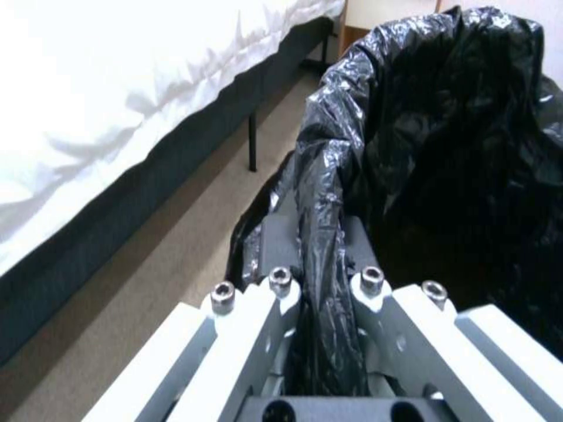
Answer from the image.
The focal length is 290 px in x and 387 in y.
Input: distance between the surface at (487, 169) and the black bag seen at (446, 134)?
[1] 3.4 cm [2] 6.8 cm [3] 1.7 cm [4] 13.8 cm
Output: [1] 3.4 cm
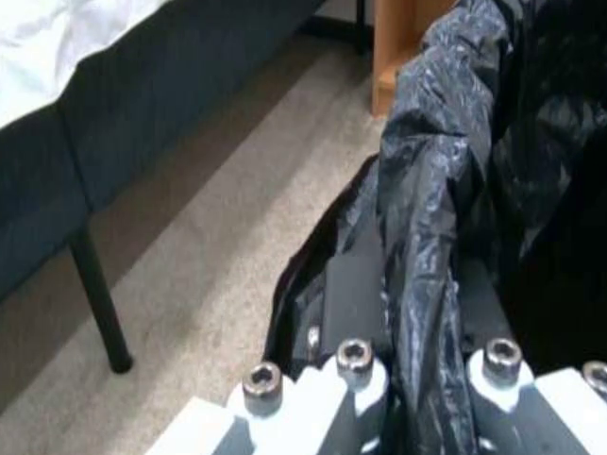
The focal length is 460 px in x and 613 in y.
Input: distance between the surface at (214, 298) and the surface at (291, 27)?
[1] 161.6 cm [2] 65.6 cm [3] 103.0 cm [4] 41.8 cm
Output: [4] 41.8 cm
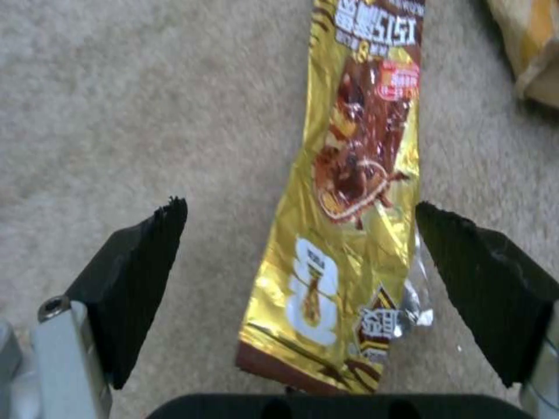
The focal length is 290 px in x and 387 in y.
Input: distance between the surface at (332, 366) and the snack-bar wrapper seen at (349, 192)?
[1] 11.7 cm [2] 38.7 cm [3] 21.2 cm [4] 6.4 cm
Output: [4] 6.4 cm
